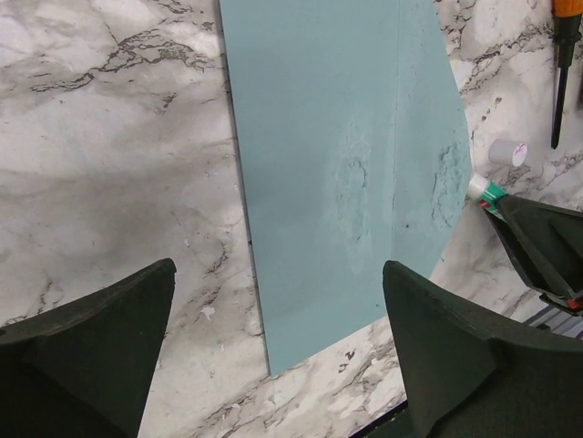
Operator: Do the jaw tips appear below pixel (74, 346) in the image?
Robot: no
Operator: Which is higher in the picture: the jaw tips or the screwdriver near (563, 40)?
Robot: the screwdriver near (563, 40)
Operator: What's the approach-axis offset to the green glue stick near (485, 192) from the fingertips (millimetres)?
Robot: 113 mm
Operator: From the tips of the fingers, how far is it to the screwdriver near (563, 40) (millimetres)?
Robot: 315 mm
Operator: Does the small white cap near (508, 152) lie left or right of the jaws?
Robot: right
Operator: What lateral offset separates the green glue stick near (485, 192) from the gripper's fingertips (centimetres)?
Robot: right by 15.4 cm
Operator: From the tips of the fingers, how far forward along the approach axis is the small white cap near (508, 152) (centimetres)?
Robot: 14.4 cm
